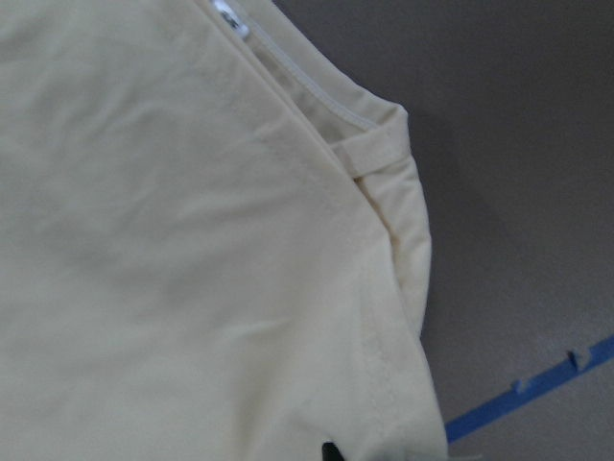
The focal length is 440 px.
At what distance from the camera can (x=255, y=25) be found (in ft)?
0.636

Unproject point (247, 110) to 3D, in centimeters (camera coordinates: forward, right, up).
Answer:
(19.8, -2.7, 5.3)

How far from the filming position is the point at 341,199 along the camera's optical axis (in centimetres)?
20.0

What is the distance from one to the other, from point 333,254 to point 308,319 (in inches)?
1.25

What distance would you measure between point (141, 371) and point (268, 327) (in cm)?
6.4

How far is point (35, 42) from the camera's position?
0.651 ft

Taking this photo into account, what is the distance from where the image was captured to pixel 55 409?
0.701 ft

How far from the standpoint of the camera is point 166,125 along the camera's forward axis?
20.0 cm

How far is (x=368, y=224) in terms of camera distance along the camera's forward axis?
200 mm

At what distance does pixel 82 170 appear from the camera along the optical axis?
20.4cm

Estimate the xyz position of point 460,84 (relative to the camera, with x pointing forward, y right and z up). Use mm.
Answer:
(197, 68, 64)

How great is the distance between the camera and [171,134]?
20.0cm

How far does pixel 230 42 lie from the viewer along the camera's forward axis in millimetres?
195

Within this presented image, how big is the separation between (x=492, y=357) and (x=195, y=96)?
184mm

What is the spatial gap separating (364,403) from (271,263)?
2.85 inches

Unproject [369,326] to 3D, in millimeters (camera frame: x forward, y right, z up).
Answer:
(193, 27, -42)

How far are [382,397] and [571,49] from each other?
16.9cm

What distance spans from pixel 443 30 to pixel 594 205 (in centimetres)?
10.3
